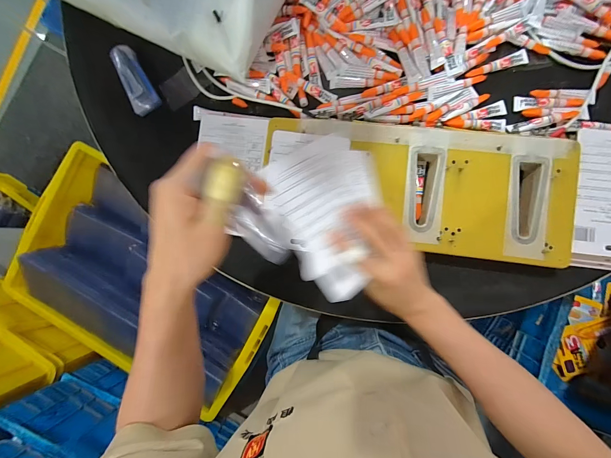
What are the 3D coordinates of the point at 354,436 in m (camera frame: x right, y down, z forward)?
(0.035, 0.148, 0.202)

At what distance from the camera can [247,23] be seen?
365 millimetres

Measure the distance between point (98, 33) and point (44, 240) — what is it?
18.07 inches

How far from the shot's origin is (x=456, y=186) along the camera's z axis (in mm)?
377

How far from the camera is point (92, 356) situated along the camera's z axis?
611mm

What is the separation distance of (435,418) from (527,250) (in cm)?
25.7

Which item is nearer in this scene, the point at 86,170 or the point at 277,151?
the point at 277,151

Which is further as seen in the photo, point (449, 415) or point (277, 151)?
point (277, 151)

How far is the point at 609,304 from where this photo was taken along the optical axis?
66.4 centimetres

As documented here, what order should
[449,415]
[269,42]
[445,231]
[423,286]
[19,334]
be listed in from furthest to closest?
[19,334], [269,42], [445,231], [423,286], [449,415]

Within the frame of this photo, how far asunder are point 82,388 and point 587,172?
2.940 feet

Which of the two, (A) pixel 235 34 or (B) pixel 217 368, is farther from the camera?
(B) pixel 217 368

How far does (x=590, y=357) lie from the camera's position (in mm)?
640

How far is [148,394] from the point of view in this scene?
267 mm

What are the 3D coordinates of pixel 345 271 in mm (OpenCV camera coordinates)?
(44, 47, 306)

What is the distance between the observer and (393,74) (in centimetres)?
42.2

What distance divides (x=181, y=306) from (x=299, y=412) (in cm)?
12.8

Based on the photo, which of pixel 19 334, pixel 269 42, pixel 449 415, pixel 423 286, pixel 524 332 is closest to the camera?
pixel 449 415

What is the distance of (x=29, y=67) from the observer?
139.4cm

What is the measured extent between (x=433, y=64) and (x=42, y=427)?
0.824m

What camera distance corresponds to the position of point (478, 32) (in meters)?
0.405

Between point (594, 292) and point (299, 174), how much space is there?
78.9cm

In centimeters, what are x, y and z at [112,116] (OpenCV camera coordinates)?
(-33.3, -19.4, 48.6)
